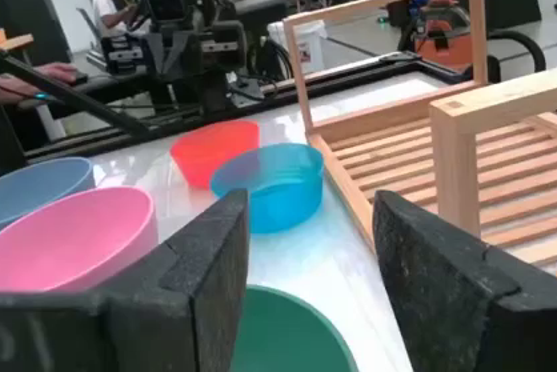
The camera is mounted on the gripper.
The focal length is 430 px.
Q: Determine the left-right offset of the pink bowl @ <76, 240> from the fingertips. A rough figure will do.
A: It comes to 20 centimetres to the left.
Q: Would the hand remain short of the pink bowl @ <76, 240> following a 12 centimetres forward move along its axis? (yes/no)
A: yes
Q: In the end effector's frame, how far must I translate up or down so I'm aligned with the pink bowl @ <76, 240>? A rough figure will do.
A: It's 19 centimetres down in the gripper's frame.
